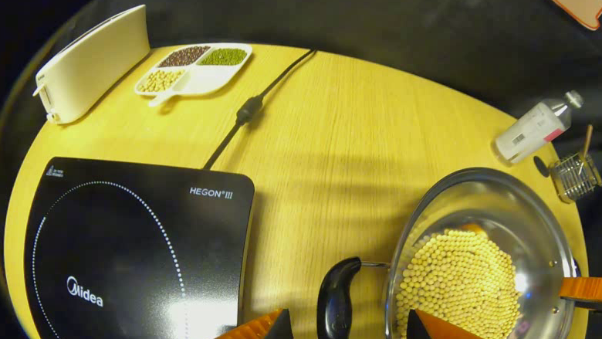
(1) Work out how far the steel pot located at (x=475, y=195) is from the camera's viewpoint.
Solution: It's about 20 centimetres away.
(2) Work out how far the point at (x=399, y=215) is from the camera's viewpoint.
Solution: It's about 24 centimetres away.
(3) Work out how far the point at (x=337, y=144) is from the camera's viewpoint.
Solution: It's about 28 centimetres away.
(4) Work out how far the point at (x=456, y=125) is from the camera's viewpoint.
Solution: It's about 34 centimetres away.
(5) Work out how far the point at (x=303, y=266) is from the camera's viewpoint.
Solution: It's about 20 centimetres away.
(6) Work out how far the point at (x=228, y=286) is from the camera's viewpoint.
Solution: It's about 14 centimetres away.
